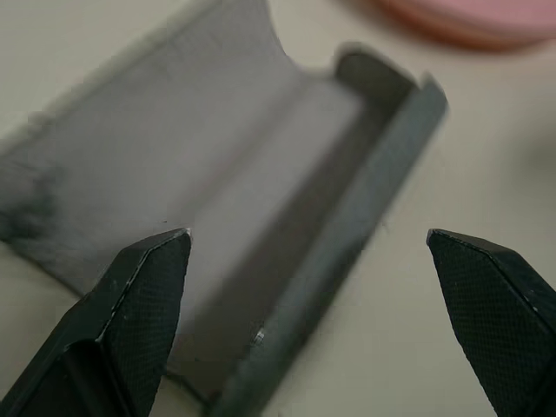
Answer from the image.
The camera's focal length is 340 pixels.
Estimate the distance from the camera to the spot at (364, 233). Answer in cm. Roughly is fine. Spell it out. twelve centimetres
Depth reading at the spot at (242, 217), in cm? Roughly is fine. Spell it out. fourteen centimetres
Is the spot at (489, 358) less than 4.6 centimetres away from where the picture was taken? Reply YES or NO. NO
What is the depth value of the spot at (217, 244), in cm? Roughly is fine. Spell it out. fourteen centimetres
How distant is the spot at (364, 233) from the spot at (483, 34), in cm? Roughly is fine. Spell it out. sixteen centimetres
